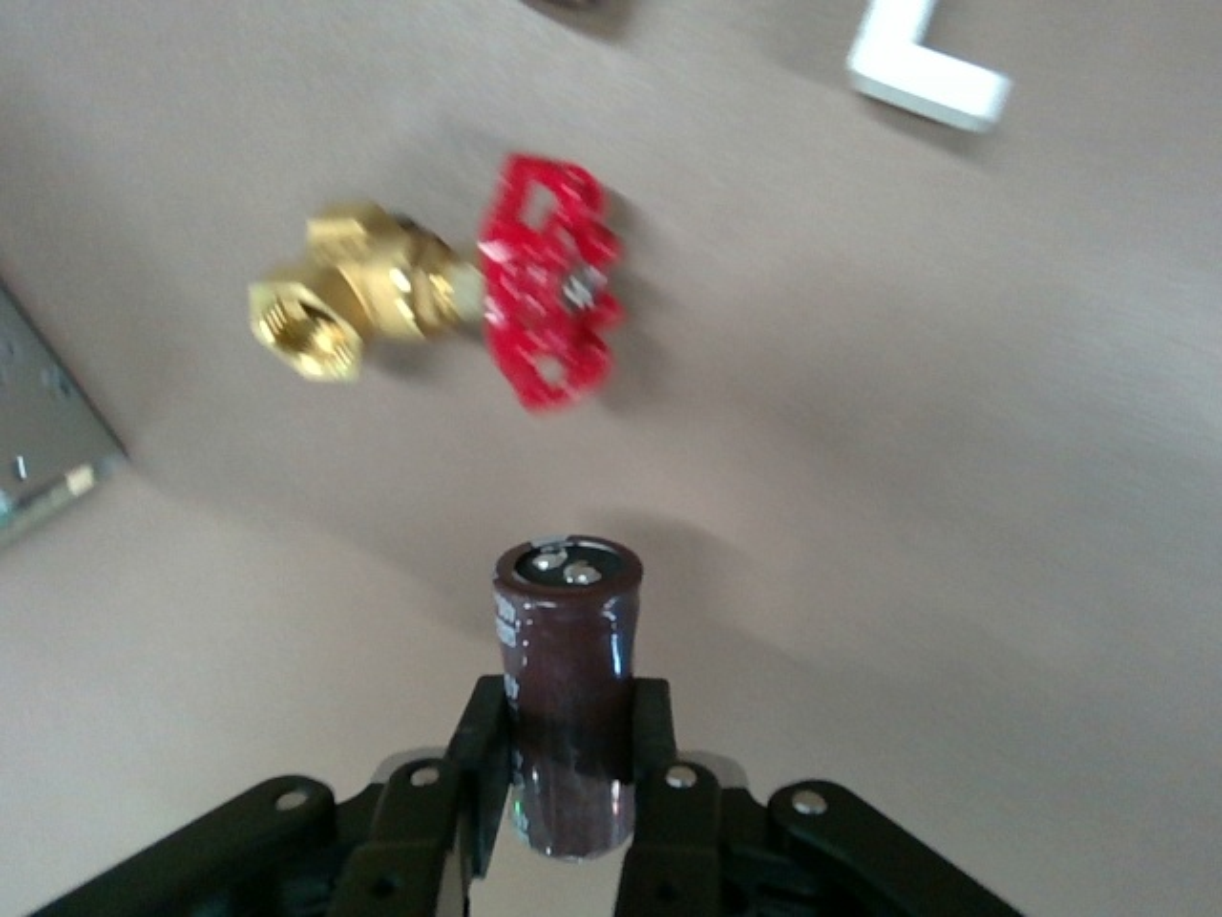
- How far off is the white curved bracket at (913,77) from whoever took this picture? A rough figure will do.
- 5 inches
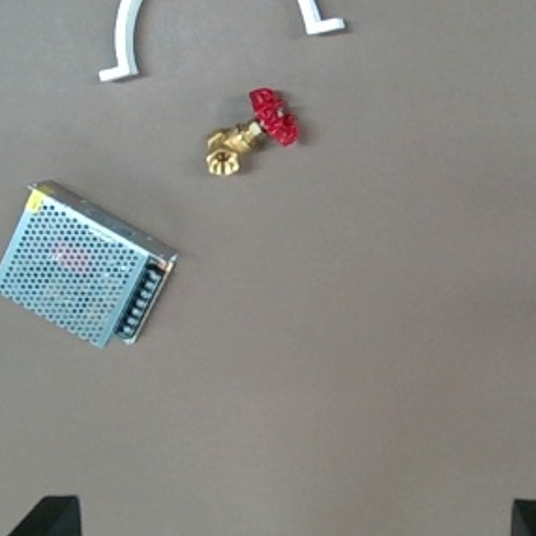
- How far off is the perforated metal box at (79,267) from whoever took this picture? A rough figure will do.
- 24 inches
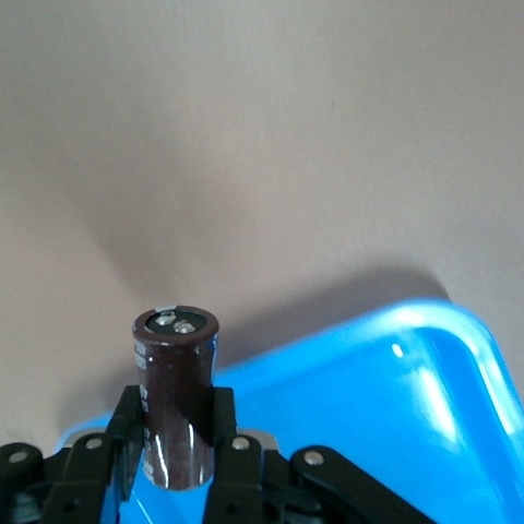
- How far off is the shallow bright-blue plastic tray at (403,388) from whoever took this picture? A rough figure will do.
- 10 inches
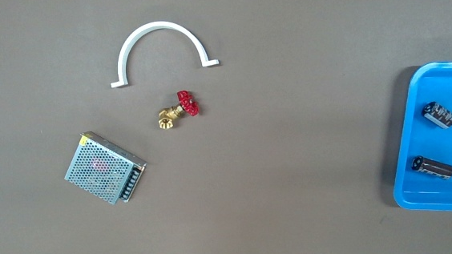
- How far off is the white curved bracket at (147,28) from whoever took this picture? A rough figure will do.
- 21 inches
